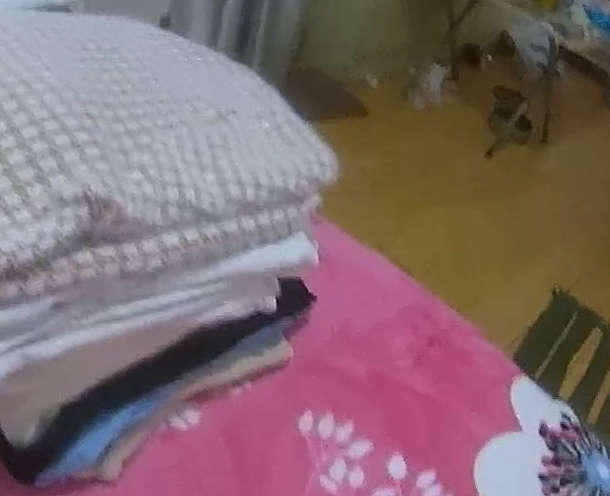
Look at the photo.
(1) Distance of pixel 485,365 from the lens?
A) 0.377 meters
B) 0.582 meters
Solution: B
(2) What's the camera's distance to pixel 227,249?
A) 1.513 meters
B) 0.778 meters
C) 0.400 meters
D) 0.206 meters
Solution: C
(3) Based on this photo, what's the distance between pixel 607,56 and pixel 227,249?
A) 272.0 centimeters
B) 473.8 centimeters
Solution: A
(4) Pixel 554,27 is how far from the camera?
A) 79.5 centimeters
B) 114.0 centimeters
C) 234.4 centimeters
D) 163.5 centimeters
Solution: D
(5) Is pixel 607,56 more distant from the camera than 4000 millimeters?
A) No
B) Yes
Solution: A
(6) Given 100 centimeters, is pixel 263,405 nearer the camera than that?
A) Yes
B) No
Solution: A
